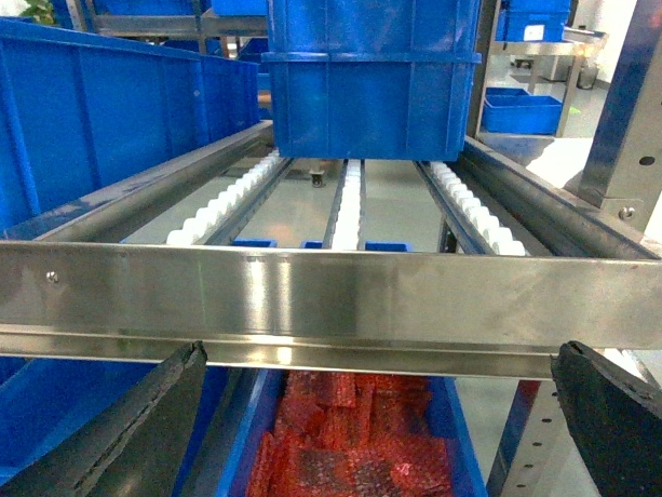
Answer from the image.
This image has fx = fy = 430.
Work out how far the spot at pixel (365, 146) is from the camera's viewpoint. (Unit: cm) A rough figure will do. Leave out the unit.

75

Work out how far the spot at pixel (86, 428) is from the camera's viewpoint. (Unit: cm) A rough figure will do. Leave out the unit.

7

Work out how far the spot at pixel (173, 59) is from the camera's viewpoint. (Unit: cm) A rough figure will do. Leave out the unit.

66

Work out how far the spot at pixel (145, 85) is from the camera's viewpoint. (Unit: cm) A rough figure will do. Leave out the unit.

58

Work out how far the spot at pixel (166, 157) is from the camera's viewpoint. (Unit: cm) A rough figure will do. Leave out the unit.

66

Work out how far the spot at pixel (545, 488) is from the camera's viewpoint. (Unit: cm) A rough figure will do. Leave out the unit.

61

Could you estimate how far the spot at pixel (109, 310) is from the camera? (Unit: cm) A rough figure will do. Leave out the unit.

32

